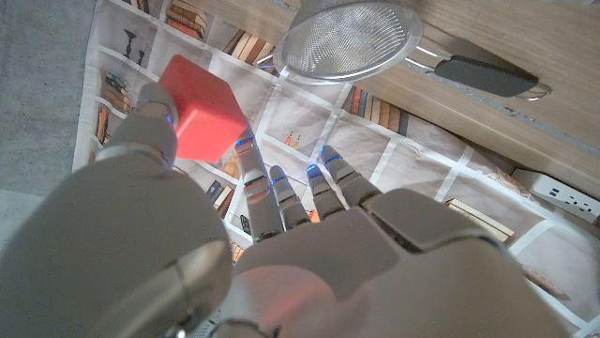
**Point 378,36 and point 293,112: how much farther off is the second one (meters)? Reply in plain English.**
The offset in depth of point 293,112 relative to point 378,36 is 0.384 metres.

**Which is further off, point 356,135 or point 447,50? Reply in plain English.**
Out of point 356,135 and point 447,50, the one further from the camera is point 356,135.

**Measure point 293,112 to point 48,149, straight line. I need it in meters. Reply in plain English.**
Point 293,112 and point 48,149 sit about 0.884 metres from each other.

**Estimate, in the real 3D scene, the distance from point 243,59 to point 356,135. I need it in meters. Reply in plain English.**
distance from point 243,59 to point 356,135 is roughly 0.381 metres

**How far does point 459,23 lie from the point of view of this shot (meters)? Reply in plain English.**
In this image, the depth of point 459,23 is roughly 0.184 metres.

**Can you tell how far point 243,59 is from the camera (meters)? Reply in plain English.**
The distance between the lens and point 243,59 is 0.607 metres.

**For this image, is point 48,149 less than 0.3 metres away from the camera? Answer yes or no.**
No.

